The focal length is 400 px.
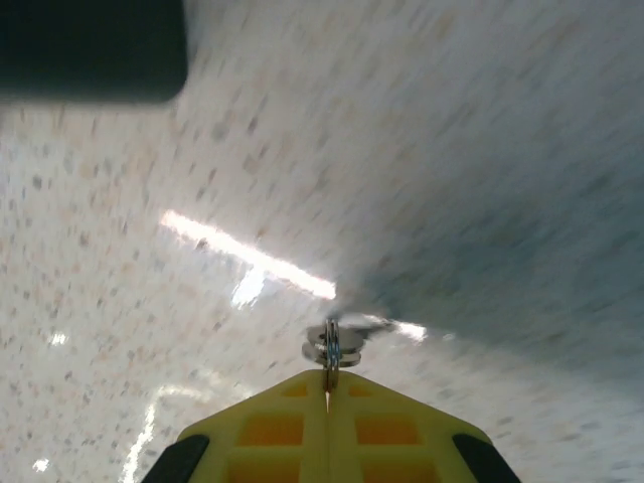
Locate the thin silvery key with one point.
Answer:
(332, 345)

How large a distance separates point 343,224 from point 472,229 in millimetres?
33

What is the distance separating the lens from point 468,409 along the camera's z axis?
11.4 centimetres

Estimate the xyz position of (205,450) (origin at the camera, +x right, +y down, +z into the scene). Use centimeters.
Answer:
(-1.8, 3.1, 6.0)

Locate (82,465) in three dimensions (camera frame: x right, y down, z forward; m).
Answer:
(-0.106, 0.097, 0.171)

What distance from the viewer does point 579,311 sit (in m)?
0.10

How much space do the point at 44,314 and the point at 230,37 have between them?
0.408 ft

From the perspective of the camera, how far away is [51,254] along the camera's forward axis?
0.14 metres

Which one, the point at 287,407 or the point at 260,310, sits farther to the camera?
the point at 260,310

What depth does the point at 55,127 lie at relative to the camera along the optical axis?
0.12m

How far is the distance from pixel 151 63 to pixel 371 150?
64mm

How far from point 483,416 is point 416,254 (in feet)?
0.17

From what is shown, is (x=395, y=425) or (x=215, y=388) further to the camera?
(x=215, y=388)

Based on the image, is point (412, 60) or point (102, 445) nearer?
point (412, 60)

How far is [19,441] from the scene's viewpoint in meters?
0.18

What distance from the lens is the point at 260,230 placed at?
114 mm

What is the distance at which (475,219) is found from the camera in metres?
0.10

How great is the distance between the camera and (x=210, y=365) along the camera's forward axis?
0.441 ft
